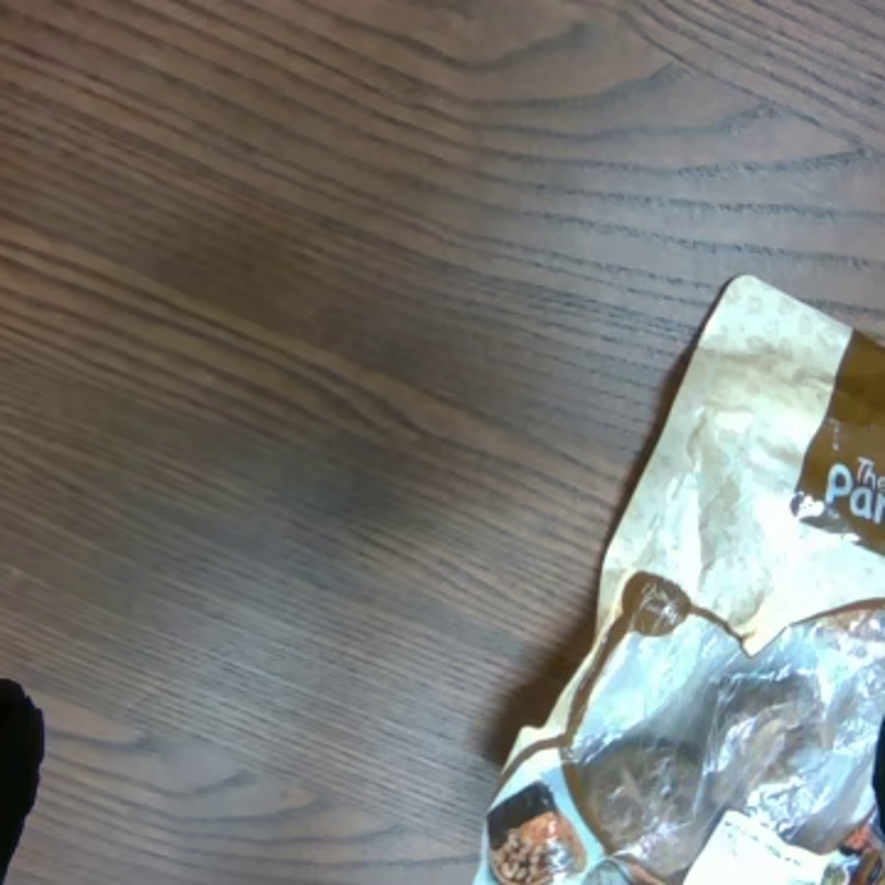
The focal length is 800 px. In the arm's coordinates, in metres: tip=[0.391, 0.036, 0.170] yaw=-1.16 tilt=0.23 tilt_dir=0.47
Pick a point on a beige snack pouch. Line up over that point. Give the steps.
Beige snack pouch: pixel (871, 515)
Going straight down, the gripper lands at: (453, 430)
Error right in the image ≈ 0.129 m
Error up in the image ≈ -0.020 m
Image right, in the arm's axes = (cos(yaw), sin(yaw)) = (cos(-1.16), sin(-1.16)) = (0.399, -0.917)
Image up, in the arm's axes = (-sin(yaw), cos(yaw)) = (0.917, 0.399)
Move = error right × image right + error up × image up = 0.129 × (0.399, -0.917) + (-0.020) × (0.917, 0.399) = (0.033, -0.126) m
Target = tip + move = (0.391, 0.036) + (0.033, -0.126) = (0.424, -0.090) m
Distance to move = √(0.033² + (-0.126)²) = 0.130 m
Lined up already (within 0.02 m)? 0.130 ≥ 0.02, so no
